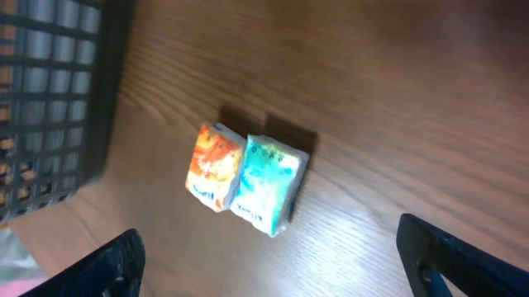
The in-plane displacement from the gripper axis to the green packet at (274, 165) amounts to 1 centimetre right and 3 centimetres down.
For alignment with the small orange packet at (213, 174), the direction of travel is left.
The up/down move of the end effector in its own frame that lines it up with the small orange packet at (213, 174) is 6 centimetres down.
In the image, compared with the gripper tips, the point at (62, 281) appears lower.
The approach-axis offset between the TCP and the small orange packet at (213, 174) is 14 centimetres.
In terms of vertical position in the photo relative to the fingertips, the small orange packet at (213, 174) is further up.
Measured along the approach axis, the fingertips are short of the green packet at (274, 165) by 12 centimetres.
